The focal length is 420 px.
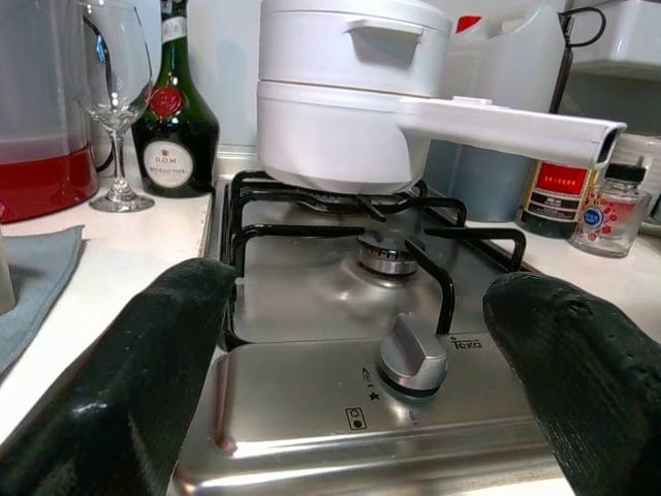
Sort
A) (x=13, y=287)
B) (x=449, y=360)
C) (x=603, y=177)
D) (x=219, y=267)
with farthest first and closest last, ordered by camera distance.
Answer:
(x=603, y=177) > (x=13, y=287) > (x=449, y=360) > (x=219, y=267)

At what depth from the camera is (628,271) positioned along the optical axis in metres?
0.428

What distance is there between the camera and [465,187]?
53.6 cm

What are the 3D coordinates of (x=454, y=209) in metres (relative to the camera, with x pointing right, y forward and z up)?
(0.147, 0.489, 0.042)

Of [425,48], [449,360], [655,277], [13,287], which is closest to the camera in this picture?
[449,360]

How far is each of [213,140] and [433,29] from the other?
28.0 cm

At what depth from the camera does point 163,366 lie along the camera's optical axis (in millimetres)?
65

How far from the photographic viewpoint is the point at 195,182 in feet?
1.671

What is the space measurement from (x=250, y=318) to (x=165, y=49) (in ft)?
1.231

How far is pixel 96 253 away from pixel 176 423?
1.028 feet

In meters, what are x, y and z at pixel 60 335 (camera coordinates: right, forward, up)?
(-0.150, 0.232, -0.050)

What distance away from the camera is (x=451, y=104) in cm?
35.2

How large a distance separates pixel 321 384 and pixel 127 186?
1.242 ft

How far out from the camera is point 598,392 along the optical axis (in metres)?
0.064

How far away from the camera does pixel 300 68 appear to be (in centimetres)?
37.1

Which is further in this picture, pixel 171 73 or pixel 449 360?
pixel 171 73

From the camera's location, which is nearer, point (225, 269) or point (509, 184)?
point (225, 269)

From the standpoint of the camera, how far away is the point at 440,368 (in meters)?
0.183

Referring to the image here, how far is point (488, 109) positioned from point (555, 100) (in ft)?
0.873

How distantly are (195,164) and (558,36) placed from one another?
0.441 m

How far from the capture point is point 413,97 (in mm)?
377

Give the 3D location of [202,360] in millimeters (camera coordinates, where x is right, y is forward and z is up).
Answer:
(-25, 83, -23)
